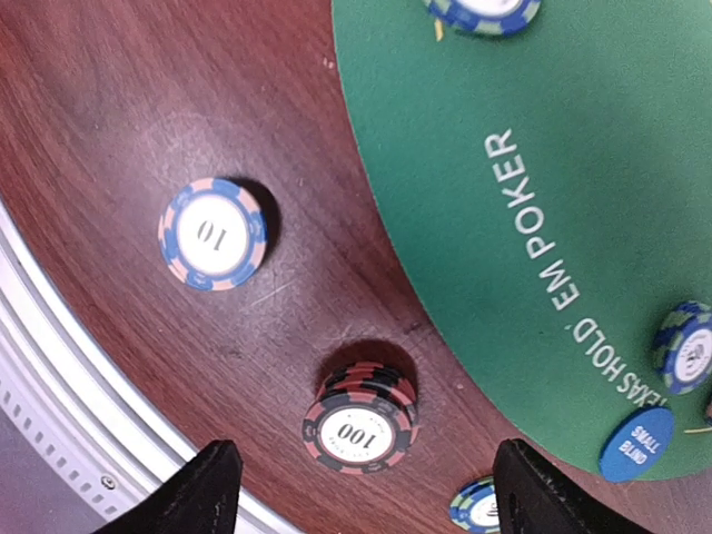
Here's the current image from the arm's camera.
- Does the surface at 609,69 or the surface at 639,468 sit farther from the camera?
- The surface at 639,468
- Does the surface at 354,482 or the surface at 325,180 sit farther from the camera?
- The surface at 354,482
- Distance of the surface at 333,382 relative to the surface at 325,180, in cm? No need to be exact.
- 7 centimetres
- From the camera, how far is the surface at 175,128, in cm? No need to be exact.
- 12 centimetres
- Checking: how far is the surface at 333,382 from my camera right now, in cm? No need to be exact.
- 14 centimetres
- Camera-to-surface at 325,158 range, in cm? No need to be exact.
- 13 centimetres
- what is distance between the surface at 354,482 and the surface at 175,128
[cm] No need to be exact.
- 17 centimetres
